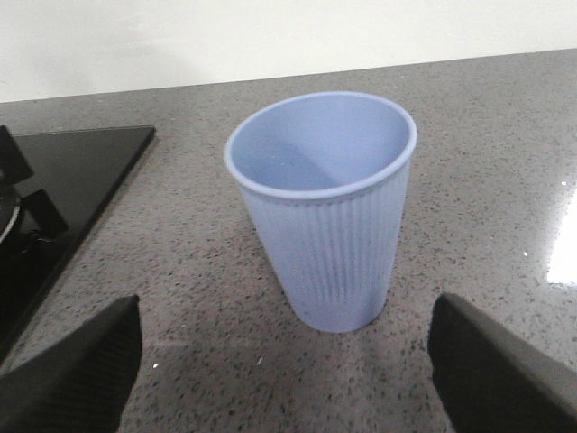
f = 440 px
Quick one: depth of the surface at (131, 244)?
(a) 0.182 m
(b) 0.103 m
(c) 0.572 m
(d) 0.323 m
d
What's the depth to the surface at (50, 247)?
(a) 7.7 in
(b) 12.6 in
b
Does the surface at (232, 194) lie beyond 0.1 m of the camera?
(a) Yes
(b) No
a
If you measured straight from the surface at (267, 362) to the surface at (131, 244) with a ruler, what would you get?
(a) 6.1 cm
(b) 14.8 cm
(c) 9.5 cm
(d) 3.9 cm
b
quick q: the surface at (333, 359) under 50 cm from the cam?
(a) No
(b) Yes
b
